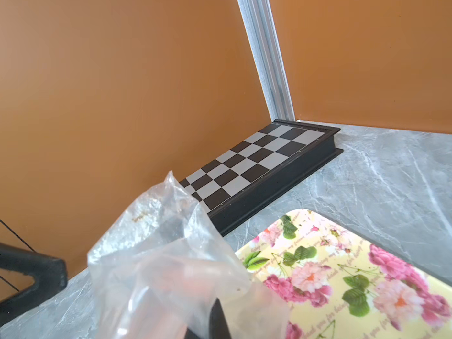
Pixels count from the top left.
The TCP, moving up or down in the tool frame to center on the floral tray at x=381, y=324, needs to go 72mm down.
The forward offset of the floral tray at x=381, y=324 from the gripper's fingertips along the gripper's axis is 41mm.
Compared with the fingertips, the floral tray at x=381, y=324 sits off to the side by 130mm to the right.
